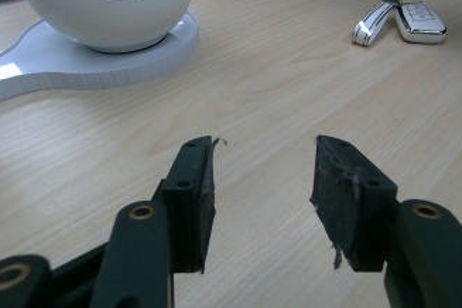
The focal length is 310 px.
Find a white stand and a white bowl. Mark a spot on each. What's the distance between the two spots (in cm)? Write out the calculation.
White stand: at (45, 64), depth ≈ 25.2 cm
White bowl: at (116, 23), depth ≈ 23.0 cm
Offset in the image plane ≈ 7.2 cm
Depth offset = 25.2 − 23.0 = 2.2 cm
Straight-line distance = √(offset in the image plane² + depth offset²) = √(7.2² + 2.2²) = 7.5 cm
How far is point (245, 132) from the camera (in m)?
0.215
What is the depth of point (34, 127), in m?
0.215
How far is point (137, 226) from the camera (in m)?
0.064
